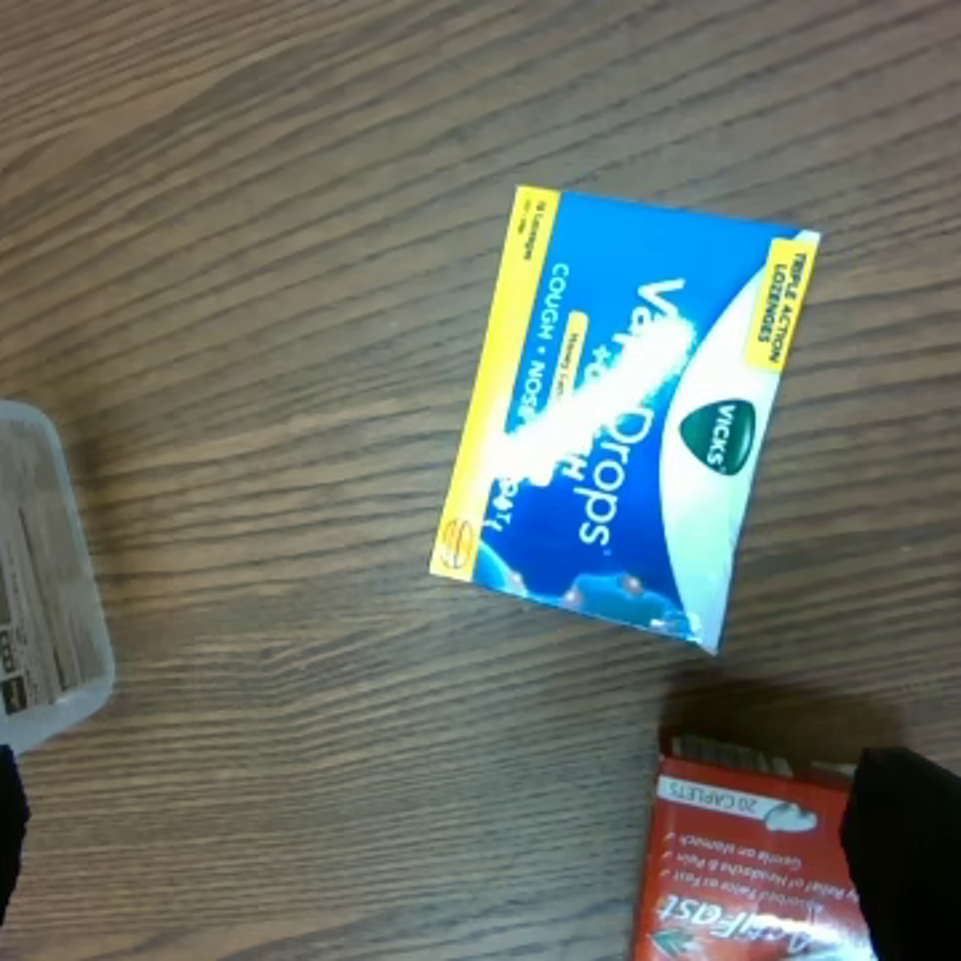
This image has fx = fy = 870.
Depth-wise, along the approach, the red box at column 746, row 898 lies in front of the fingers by 9 centimetres.
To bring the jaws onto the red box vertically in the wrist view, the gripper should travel 12 centimetres down.
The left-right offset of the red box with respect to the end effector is 8 centimetres to the right.
